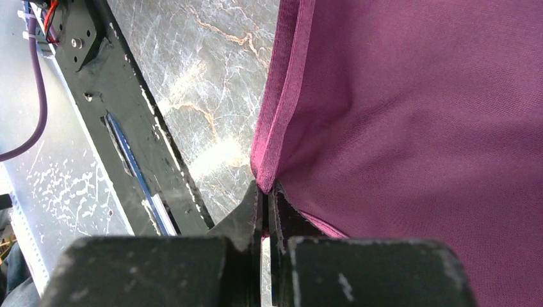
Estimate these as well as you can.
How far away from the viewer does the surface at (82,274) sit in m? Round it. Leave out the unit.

0.03

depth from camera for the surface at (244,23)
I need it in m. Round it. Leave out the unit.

0.18

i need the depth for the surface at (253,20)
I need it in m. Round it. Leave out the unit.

0.18

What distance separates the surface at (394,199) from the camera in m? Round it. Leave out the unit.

0.14

